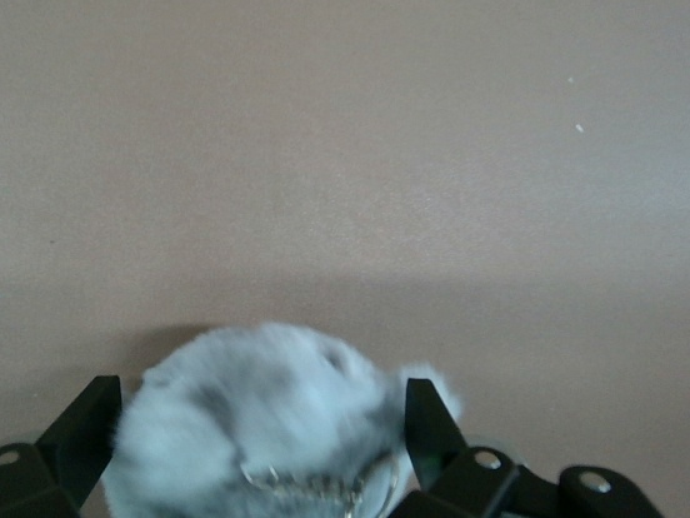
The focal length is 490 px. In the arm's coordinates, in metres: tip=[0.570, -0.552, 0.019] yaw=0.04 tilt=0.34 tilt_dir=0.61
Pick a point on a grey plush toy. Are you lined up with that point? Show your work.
Grey plush toy: at (269, 421)
Going straight down, the gripper lands at: (263, 406)
Gap right in the image ≈ -0.006 m
Gap up in the image ≈ 0.005 m, after correcting for the viewing angle (in raw pixels, the point is below the landing spot)
Image right, in the arm's axes = (cos(yaw), sin(yaw)) = (cos(0.04), sin(0.04)) = (0.999, 0.040)
Image up, in the arm's axes = (-sin(yaw), cos(yaw)) = (-0.040, 0.999)
Move = gap right × image right + gap up × image up = -0.006 × (0.999, 0.040) + 0.005 × (-0.040, 0.999) = (-0.006, 0.005) m
Goal = tip + move = (0.570, -0.552) + (-0.006, 0.005) = (0.564, -0.547) m
Length of the move = √((-0.006)² + 0.005²) = 0.008 m
Lined up (within 0.02 m)? 0.008 < 0.02, so yes
